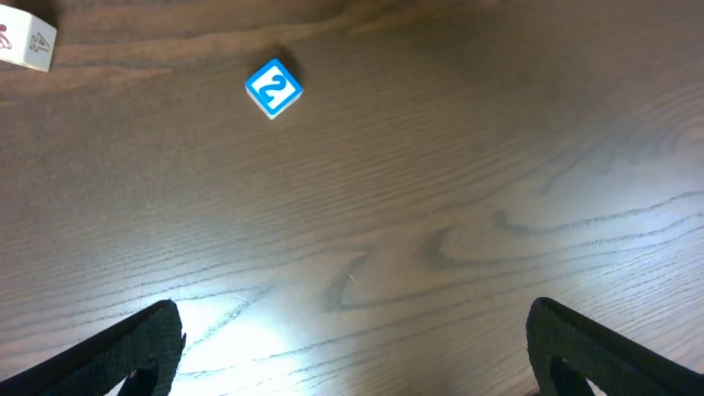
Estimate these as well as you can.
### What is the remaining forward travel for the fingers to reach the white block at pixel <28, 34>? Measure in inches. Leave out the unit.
6.6

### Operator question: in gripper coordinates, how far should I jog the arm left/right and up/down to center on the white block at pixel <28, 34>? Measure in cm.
left by 19.9 / up by 7.1

